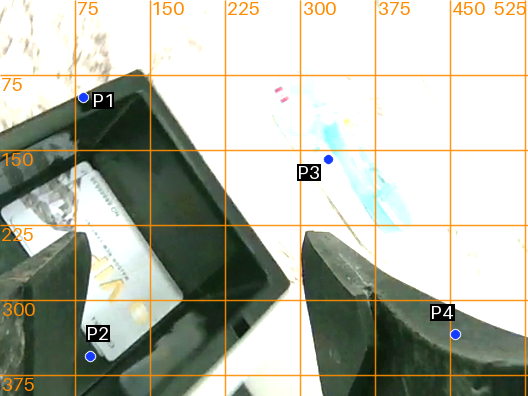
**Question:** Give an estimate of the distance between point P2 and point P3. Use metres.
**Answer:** 0.219 meters

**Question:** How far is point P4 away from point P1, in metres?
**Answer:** 0.173 meters

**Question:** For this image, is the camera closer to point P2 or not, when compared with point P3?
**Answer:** yep

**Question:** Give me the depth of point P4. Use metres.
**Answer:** 0.079 meters

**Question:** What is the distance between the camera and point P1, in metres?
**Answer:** 0.207 meters

